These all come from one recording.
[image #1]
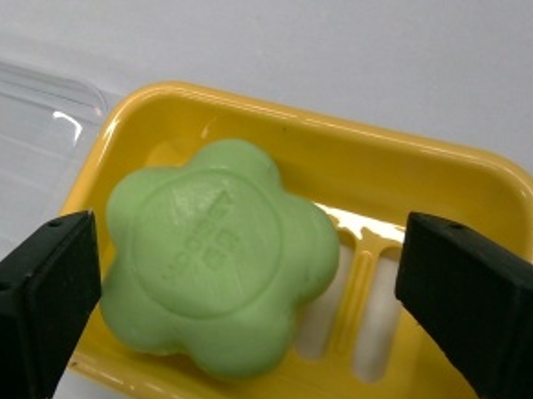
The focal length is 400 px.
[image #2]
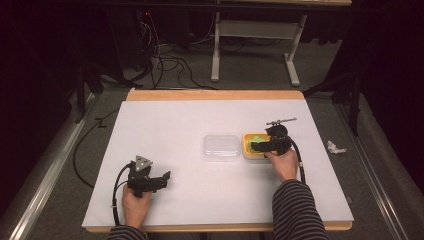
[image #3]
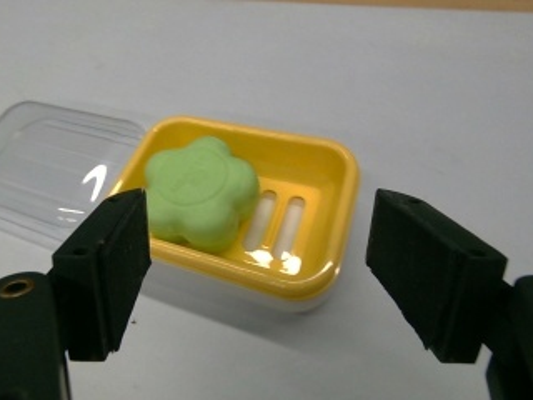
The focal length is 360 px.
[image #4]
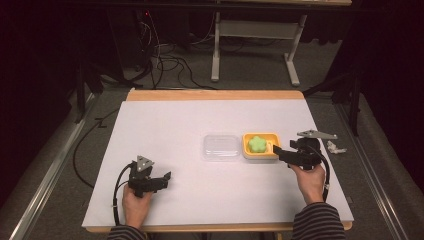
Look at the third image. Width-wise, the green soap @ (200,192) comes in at 6 centimetres.
